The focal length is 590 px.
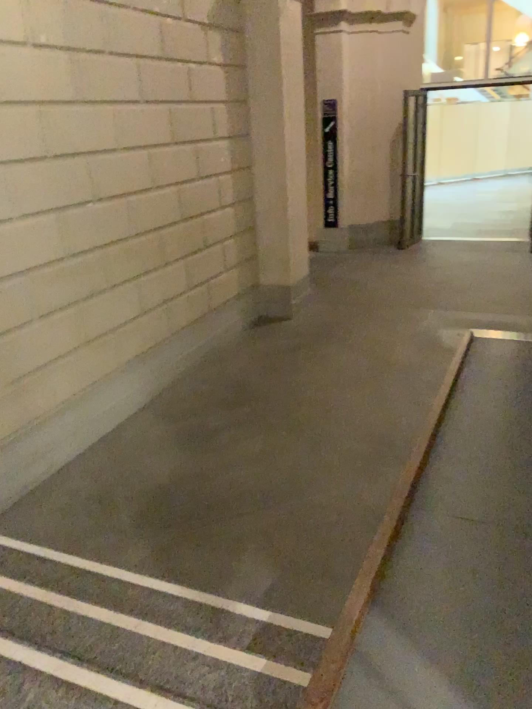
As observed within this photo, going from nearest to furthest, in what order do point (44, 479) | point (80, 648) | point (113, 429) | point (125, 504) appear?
point (80, 648)
point (125, 504)
point (44, 479)
point (113, 429)

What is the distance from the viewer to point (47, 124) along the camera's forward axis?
3.22 m

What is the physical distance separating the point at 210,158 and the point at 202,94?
19.4 inches

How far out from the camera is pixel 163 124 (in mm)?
4262

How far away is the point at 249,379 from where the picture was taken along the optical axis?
4.68 meters

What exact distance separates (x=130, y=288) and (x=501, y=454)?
2.59 meters

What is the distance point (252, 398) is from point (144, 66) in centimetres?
240

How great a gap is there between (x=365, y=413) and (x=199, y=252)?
1.99 meters

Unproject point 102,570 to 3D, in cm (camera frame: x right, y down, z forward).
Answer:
(-72, 95, 258)

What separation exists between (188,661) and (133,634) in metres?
0.24

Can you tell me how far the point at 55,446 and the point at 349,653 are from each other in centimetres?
235

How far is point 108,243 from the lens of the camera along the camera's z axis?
12.5ft

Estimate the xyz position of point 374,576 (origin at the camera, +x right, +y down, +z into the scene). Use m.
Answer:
(0.38, 0.78, 2.08)

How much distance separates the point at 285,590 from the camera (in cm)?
254

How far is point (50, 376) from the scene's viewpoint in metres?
3.47

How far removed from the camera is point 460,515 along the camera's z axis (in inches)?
98.0

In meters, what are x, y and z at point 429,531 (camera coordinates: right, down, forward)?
(0.65, 0.72, 2.38)

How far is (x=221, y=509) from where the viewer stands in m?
3.12

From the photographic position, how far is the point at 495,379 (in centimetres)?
407

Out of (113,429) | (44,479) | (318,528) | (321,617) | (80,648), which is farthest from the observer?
(113,429)

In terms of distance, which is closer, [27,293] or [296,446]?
[27,293]

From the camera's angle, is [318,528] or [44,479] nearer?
[318,528]

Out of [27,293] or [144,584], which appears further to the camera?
[27,293]
